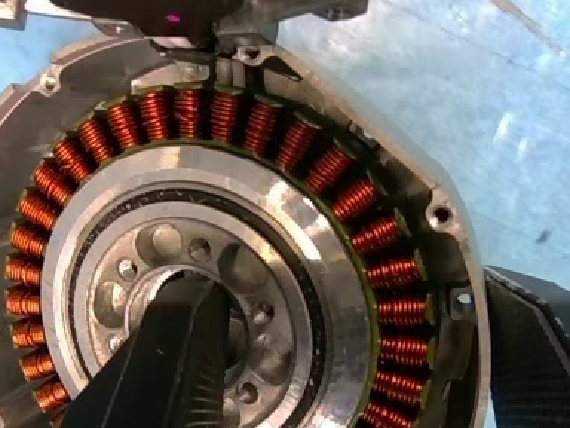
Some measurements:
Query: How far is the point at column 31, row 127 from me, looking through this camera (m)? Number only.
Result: 0.110
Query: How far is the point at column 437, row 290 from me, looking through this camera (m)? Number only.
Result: 0.092
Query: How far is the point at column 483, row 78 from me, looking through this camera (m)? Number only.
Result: 0.126
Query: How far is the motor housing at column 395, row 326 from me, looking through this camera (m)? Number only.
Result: 0.094
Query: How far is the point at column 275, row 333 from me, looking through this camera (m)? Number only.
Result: 0.096
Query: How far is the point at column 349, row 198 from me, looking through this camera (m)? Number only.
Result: 0.090
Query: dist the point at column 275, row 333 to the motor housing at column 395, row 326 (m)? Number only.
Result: 0.020
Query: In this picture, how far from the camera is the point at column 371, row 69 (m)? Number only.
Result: 0.125
